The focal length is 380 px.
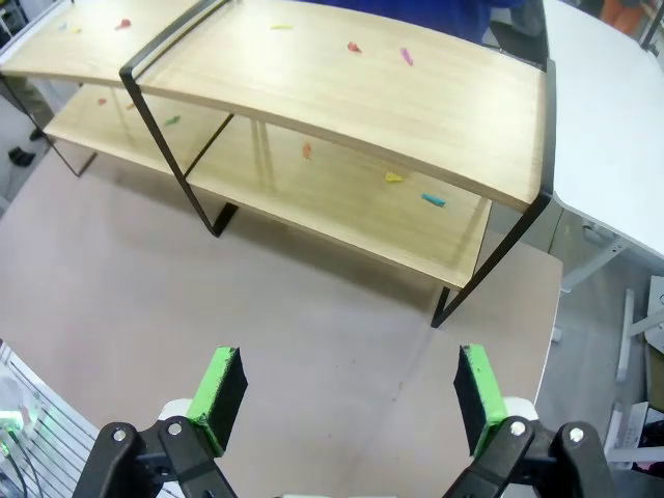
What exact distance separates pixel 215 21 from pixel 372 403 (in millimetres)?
549

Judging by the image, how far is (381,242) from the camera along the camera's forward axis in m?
0.44

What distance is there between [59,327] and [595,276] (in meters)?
1.99

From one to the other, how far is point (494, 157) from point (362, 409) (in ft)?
1.29

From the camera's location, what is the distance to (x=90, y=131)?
549 millimetres

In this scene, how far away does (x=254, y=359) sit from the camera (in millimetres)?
545

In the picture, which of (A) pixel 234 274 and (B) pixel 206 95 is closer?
(B) pixel 206 95

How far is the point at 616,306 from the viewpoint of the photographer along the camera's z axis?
4.624ft

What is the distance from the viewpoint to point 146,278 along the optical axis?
0.60 m

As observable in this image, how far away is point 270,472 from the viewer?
18.63 inches

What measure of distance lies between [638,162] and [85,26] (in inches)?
47.08

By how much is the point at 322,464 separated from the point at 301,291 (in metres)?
0.27

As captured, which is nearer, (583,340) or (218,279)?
(218,279)

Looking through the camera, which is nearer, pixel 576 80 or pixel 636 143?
pixel 636 143

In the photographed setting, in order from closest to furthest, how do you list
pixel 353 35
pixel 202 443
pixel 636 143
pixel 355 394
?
pixel 202 443
pixel 353 35
pixel 355 394
pixel 636 143

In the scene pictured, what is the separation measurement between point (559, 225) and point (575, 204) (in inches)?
43.32

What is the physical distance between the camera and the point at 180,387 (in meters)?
0.53

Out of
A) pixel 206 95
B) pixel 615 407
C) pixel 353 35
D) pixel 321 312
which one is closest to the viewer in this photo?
pixel 206 95

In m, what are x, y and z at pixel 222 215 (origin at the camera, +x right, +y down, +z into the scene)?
(-0.194, -0.073, 0.648)

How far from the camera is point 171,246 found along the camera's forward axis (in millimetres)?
628

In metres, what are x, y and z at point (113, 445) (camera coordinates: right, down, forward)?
(-0.056, 0.049, 0.077)

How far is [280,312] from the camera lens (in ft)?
1.89

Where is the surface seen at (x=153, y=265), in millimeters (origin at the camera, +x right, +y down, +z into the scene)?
(-315, 16, 613)
